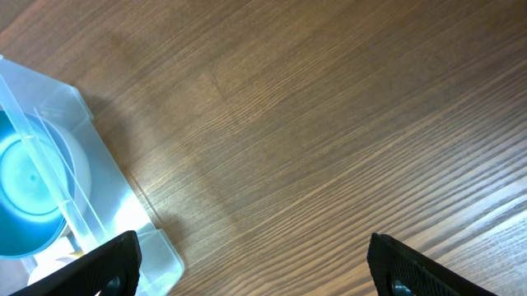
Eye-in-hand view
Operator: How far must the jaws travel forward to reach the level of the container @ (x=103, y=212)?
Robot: 17.2 centimeters
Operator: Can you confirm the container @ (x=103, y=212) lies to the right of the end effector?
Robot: Nope
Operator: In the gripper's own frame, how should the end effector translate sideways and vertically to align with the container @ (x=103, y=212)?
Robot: 18.1 centimeters left and 12.3 centimeters down
